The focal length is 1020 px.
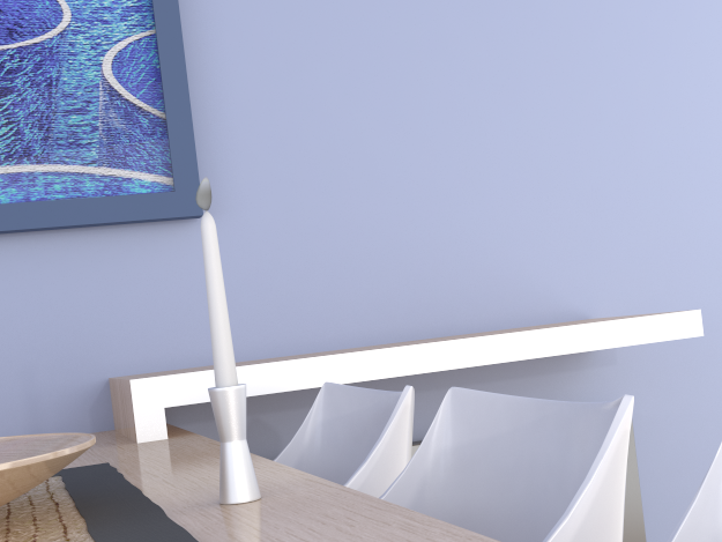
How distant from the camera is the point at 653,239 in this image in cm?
288

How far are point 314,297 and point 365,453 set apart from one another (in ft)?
2.53

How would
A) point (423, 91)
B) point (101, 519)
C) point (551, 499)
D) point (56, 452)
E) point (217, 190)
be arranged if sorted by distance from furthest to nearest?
point (423, 91)
point (217, 190)
point (551, 499)
point (101, 519)
point (56, 452)

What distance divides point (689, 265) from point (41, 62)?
5.91 feet

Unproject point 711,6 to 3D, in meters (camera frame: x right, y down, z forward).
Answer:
(1.00, -0.75, 3.01)

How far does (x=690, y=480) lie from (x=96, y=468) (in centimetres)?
189

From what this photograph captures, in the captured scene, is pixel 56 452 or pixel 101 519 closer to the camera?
pixel 56 452

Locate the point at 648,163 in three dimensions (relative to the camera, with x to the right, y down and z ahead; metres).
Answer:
(0.80, -0.30, 2.90)

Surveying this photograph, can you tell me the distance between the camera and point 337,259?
2579 millimetres

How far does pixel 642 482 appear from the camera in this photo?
2.80m

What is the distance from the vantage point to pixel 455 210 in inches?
106

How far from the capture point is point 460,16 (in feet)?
9.02

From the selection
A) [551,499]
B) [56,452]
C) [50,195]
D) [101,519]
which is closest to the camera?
[56,452]

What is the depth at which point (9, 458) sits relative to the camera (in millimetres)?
1219

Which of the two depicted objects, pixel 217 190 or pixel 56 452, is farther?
pixel 217 190

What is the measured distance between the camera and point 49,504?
47.4 inches

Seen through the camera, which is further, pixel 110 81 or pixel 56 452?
pixel 110 81

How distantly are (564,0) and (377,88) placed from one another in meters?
0.61

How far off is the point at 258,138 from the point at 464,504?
4.60 ft

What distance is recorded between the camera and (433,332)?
2645 mm

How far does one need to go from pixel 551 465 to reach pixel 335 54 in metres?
1.62

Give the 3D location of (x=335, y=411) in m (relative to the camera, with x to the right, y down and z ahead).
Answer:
(-0.05, 0.27, 1.92)

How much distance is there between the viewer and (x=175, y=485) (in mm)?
1257
